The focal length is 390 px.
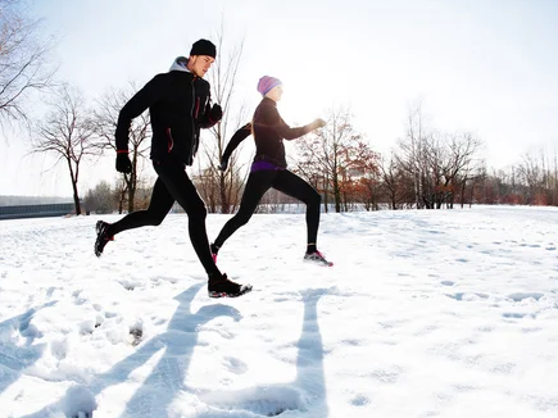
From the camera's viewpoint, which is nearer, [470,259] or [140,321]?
[140,321]

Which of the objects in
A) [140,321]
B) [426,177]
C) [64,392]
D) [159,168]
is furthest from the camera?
[426,177]

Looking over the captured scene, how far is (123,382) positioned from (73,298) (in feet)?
5.73

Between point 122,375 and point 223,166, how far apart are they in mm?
2805

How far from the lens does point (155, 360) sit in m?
2.04

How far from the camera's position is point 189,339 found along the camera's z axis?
2319mm

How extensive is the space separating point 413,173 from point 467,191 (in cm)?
2575

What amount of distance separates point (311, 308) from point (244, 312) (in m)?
0.48

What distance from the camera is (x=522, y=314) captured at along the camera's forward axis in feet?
8.04

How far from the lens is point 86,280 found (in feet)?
12.9

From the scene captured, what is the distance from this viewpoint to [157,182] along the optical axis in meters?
3.68

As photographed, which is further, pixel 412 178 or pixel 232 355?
pixel 412 178

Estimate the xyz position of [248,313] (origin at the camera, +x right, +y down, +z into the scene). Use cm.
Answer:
(-21, 74, 277)

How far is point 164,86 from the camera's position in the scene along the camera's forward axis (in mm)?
3358

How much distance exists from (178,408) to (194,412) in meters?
0.07

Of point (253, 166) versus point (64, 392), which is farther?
point (253, 166)

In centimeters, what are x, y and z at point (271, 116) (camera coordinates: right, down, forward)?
(-7, -97, 416)

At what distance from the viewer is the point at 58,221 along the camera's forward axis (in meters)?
17.7

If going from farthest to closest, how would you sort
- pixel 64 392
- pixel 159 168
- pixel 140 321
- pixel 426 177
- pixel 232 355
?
pixel 426 177 > pixel 159 168 > pixel 140 321 > pixel 232 355 > pixel 64 392

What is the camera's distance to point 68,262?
16.8ft

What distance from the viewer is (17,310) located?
9.89 feet

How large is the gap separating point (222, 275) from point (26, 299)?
1624 mm

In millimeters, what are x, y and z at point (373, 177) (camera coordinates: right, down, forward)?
(7435, -2447, 30505)
